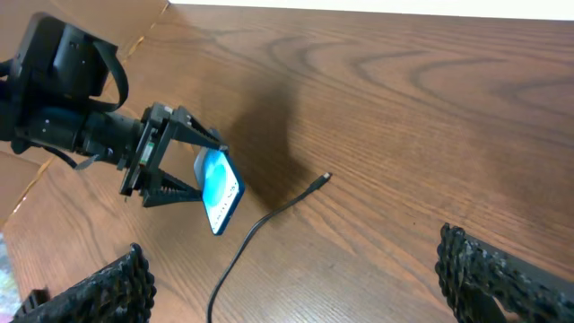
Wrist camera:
How far is the phone near x=221, y=185 from the end of the gripper fingers?
~0.269 metres
